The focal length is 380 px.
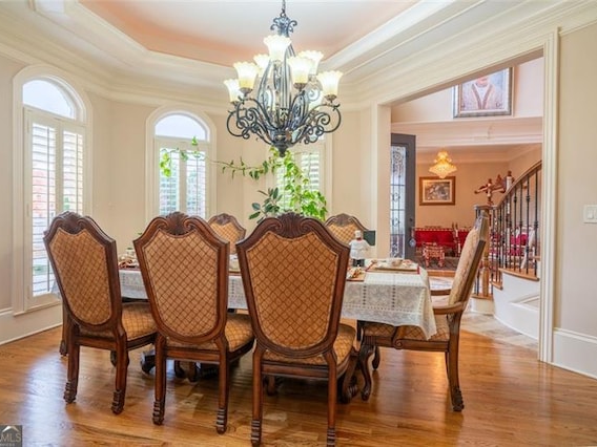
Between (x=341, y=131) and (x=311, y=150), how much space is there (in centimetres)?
45

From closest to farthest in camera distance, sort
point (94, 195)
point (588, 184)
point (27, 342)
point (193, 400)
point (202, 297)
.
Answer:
point (202, 297) < point (193, 400) < point (588, 184) < point (27, 342) < point (94, 195)

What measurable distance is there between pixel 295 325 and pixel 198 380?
3.80ft

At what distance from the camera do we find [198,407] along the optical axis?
2201mm

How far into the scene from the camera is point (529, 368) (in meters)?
2.79

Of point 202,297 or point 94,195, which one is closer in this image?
point 202,297

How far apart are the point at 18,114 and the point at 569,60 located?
450 cm

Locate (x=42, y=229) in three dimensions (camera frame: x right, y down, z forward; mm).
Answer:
(-2439, 55, 3579)

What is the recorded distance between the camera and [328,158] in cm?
496

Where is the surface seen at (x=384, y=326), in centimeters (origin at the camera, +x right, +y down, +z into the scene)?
(50, 60, 221)

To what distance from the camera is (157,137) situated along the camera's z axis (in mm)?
4714

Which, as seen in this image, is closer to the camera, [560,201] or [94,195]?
[560,201]

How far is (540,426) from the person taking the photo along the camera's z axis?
2020mm

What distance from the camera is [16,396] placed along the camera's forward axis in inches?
89.6

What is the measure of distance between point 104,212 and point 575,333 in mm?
4610

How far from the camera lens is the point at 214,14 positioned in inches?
144

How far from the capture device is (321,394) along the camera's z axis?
237 cm

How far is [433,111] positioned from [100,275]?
255 inches

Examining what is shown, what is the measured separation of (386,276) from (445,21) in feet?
7.81

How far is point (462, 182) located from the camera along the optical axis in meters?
10.1

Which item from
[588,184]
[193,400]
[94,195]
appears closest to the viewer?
[193,400]

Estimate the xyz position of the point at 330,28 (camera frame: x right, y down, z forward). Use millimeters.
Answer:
(336, -2047, 3987)

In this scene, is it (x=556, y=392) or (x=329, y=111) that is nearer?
(x=556, y=392)
